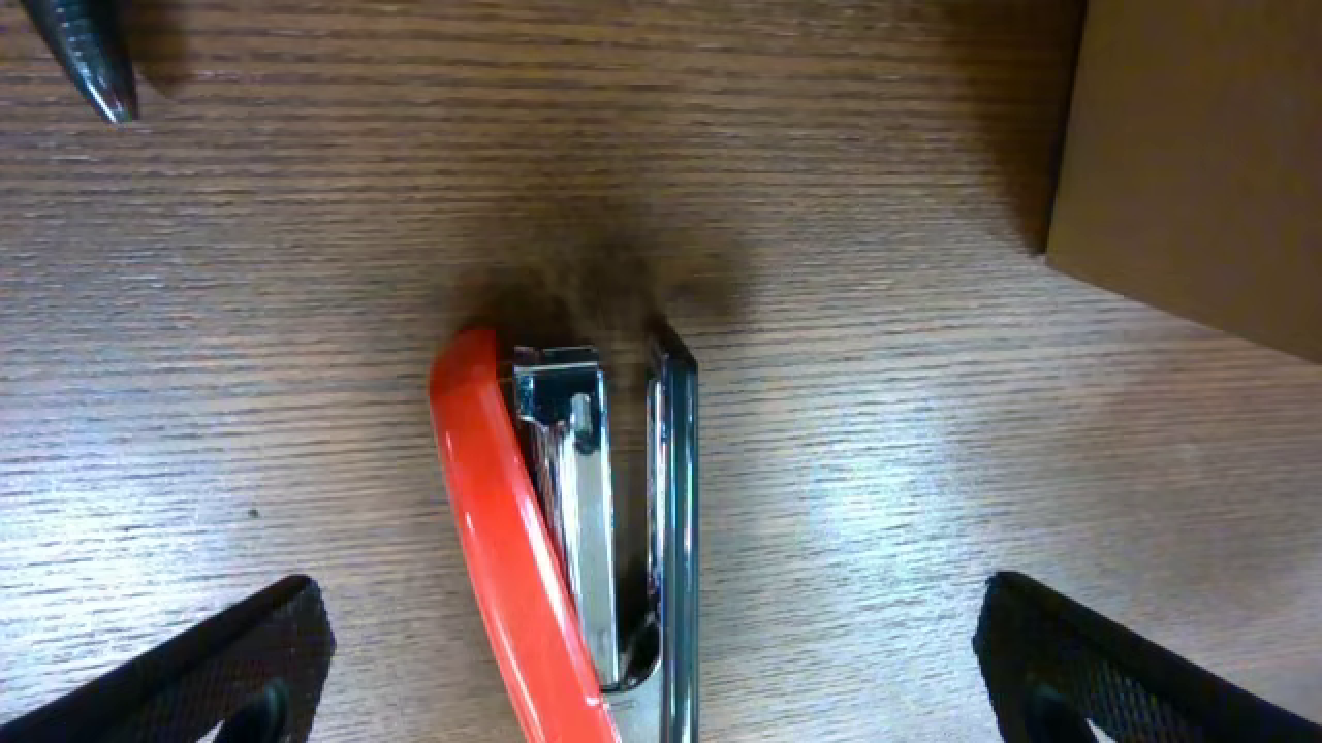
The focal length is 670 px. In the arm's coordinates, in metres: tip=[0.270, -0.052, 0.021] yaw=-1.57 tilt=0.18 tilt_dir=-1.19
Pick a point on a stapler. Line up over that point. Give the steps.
Stapler: at (558, 558)
Going straight down, the gripper lands at: (632, 505)
Gap right in the picture ≈ -0.014 m
Gap up in the picture ≈ -0.004 m
Picture right, in the arm's axes = (cos(yaw), sin(yaw)) = (cos(-1.57), sin(-1.57)) = (0.001, -1.000)
Picture up, in the arm's axes = (-sin(yaw), cos(yaw)) = (1.000, 0.001)
Move = gap right × picture right + gap up × picture up = -0.014 × (0.001, -1.000) + (-0.004) × (1.000, 0.001) = (-0.004, 0.014) m
New position = tip + move = (0.270, -0.052) + (-0.004, 0.014) = (0.266, -0.038) m
Length of the move = √((-0.004)² + 0.014²) = 0.015 m
Lined up before moving (within 0.02 m)? 0.015 < 0.02, so yes
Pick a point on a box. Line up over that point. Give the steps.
Box: at (1199, 166)
Going straight down, the gripper lands at: (632, 505)
Gap right in the picture ≈ 0.078 m
Gap up in the picture ≈ 0.059 m
Picture right, in the arm's axes = (cos(yaw), sin(yaw)) = (cos(-1.57), sin(-1.57)) = (0.001, -1.000)
Picture up, in the arm's axes = (-sin(yaw), cos(yaw)) = (1.000, 0.001)
Move = gap right × picture right + gap up × picture up = 0.078 × (0.001, -1.000) + 0.059 × (1.000, 0.001) = (0.059, -0.078) m
New position = tip + move = (0.270, -0.052) + (0.059, -0.078) = (0.329, -0.130) m
Length of the move = √(0.059² + (-0.078)²) = 0.098 m
Lined up before moving (within 0.02 m)? 0.098 ≥ 0.02, so no
